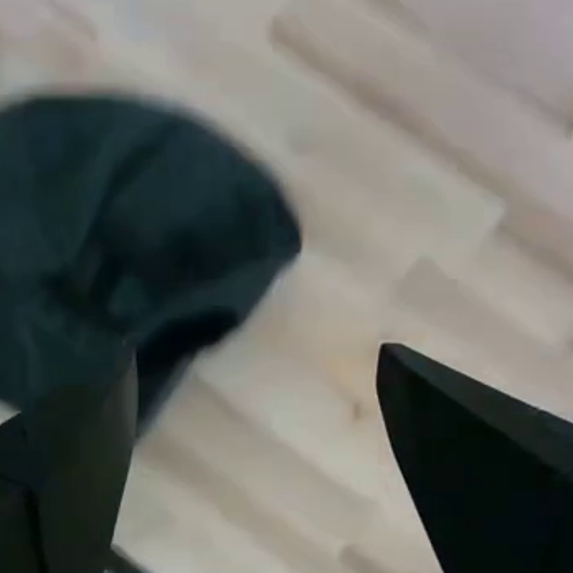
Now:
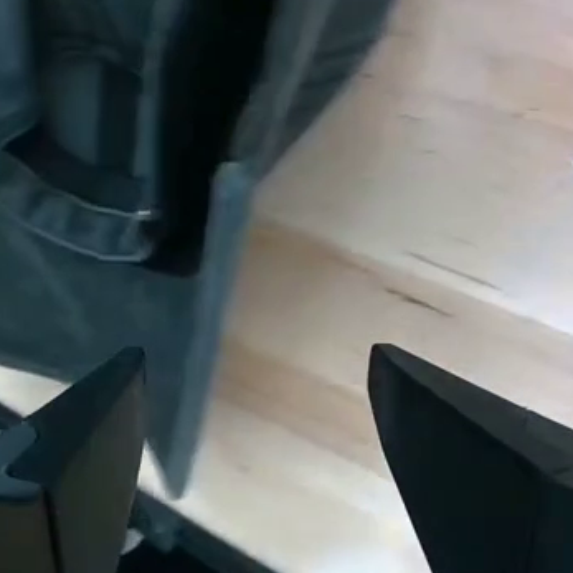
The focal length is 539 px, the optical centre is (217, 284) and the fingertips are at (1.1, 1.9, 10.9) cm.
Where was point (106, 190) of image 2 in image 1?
[93, 314]
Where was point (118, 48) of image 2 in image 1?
[116, 249]
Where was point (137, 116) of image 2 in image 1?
[117, 284]
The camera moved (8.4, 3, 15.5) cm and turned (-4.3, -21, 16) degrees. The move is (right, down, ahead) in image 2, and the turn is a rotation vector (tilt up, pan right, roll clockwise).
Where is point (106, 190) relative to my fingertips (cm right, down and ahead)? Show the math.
Same point in image 1: (93, 314)
Lens distortion: small
With the camera's turn undone = (93, 314) rotated by (4.3, 21, -16) degrees = (298, 278)
Parallax in x = 298 − 106 = 192 px
Pixels from centre = 298 − 217 = 81 px
Depth = (focal length × move right − pixels from centre × move ahead) ÷ parallax = (539 × 8.4 − 81 × 15.5) ÷ 192 = (4527.6 − 1255.5) ÷ 192 = 3272.1 ÷ 192 = 17.0 cm
Right of the camera = (x − centre x) × depth ÷ focal length = (106 − 217) × 17.0 ÷ 539 = -3.5 cm
Down from the camera = (y − centre y) × depth ÷ focal length = (190 − 284) × 17.0 ÷ 539 = -3.0 cm
Offset = (right, down, depth) − fingertips = (-3.5, -3.0, 17.0) − (1.1, 1.9, 10.9) = (-4.6, -4.9, 6.1) cm
Between the fingers? no
